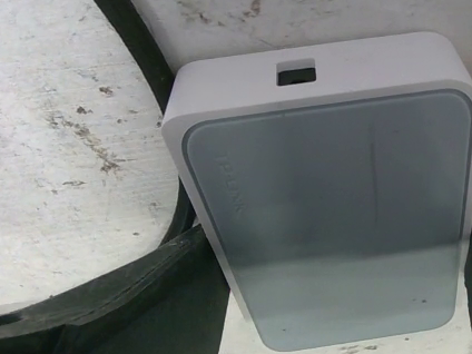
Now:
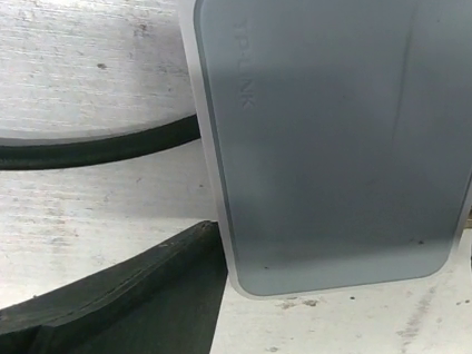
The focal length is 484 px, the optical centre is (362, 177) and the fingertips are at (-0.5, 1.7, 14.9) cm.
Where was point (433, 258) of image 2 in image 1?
[442, 312]
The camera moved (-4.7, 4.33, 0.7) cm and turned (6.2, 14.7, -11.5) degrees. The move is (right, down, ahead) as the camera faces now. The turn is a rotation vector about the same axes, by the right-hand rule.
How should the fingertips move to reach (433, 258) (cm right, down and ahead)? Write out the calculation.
Same point in image 1: (442, 312)
Lens distortion: small
With the camera's turn undone = (442, 312) rotated by (-6.2, -14.7, 11.5) degrees = (283, 371)
Parallax in x = 283 - 433 = -150 px
Pixels from centre = 283 - 362 = -79 px
Depth = (focal length · move right - pixels from centre · move ahead) / parallax = (484 · (-4.7) - (-79) · 0.7) / (-150) = (-2274.8 - (-55.3)) / (-150) = -2219.5 / (-150) = 14.8 cm
Right of the camera = (x - centre x) · depth / focal length = (433 - 362) · 14.8 / 484 = 2.2 cm
Down from the camera = (y - centre y) · depth / focal length = (258 - 177) · 14.8 / 484 = 2.5 cm
From the fingertips = (right, down, depth) - fingertips = (2.2, 2.5, 14.8) - (-0.5, 1.7, 14.9) = (2.7, 0.8, -0.1) cm
Between the fingers? maybe
